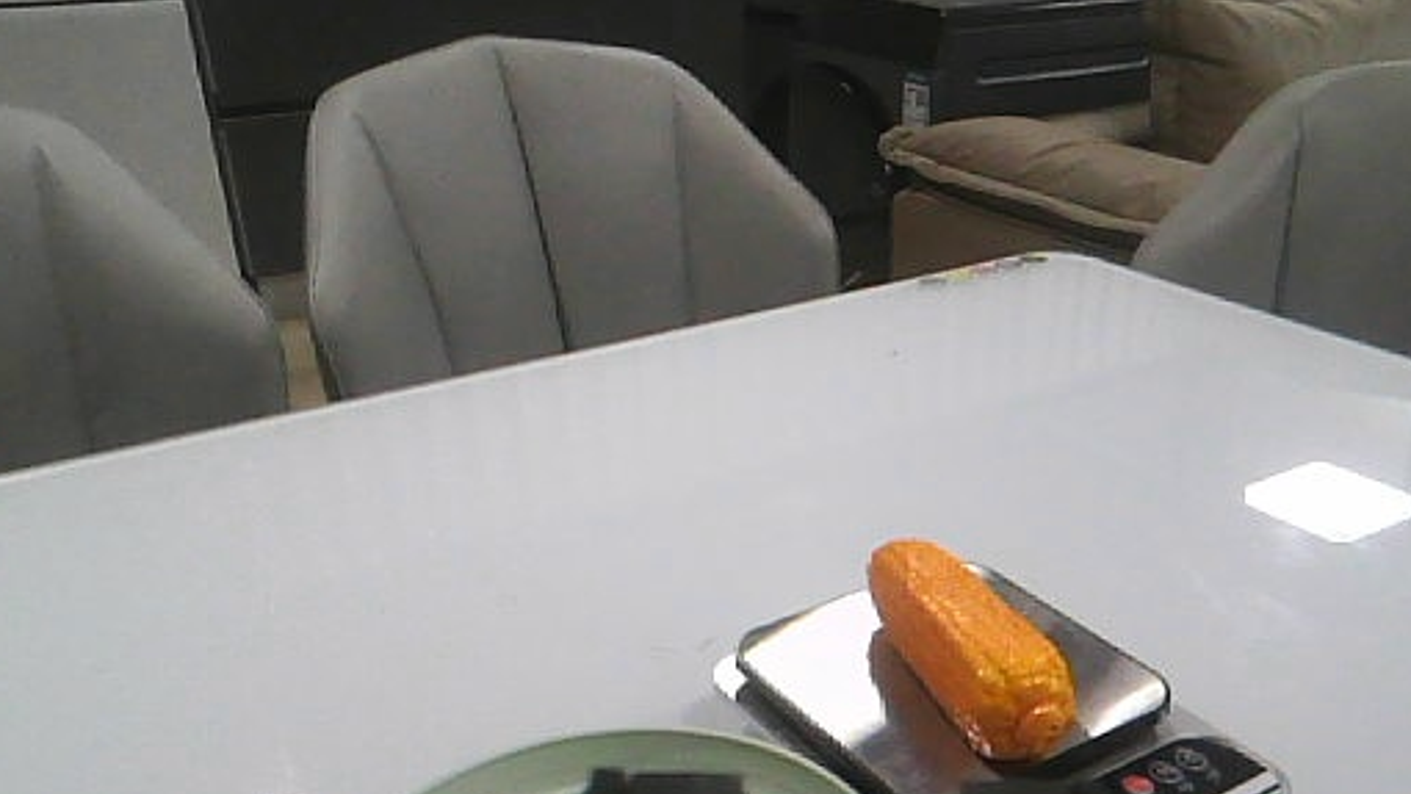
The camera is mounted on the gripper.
Given a maximum jaw aperture of 30 mm, is the corn at pixel (994, 670) narrow enough to be grasped between the jaws?
A. Yes
B. No
-> B.
To place the corn at pixel (994, 670) at the horizontal centre of the image, should we move it left or right?
A. left
B. right
-> A.
